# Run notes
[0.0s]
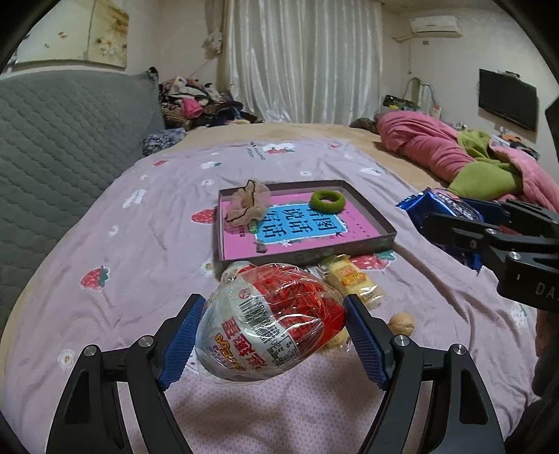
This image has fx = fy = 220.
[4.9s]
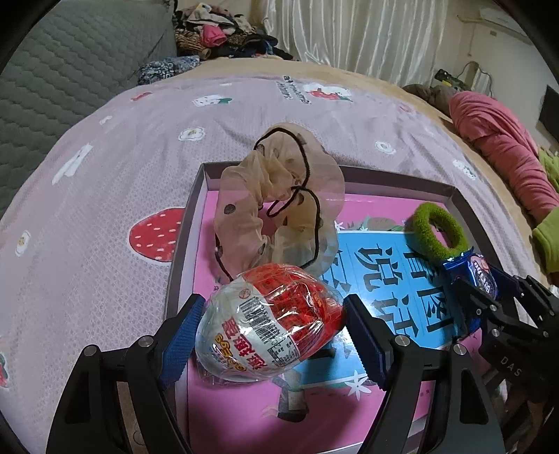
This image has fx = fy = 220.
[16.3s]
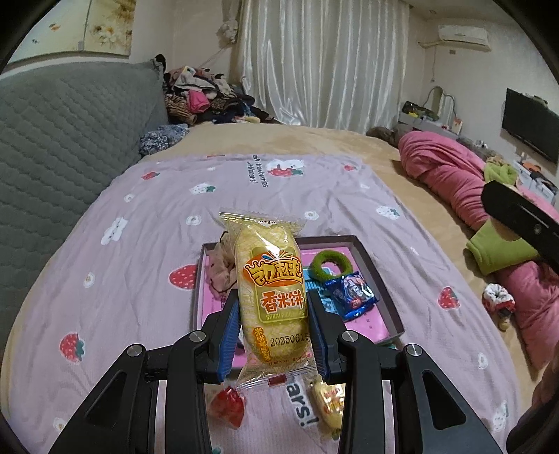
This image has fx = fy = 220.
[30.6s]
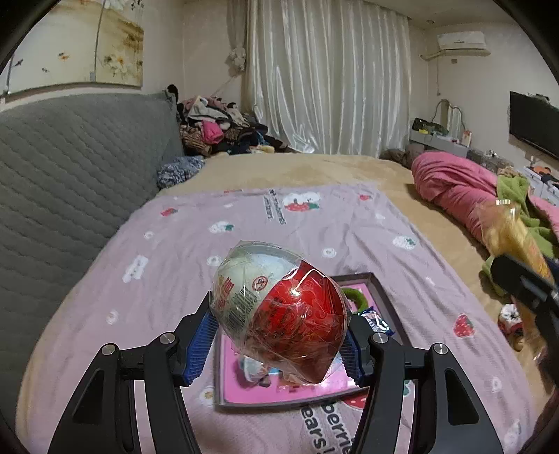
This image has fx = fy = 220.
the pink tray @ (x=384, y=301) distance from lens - 36.5 centimetres
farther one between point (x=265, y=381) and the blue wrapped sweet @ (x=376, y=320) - The blue wrapped sweet @ (x=376, y=320)
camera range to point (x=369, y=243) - 52.5 centimetres
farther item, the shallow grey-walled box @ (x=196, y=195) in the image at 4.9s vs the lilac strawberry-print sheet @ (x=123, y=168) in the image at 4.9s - The lilac strawberry-print sheet
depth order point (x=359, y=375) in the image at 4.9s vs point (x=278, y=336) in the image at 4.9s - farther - Point (x=359, y=375) in the image at 4.9s
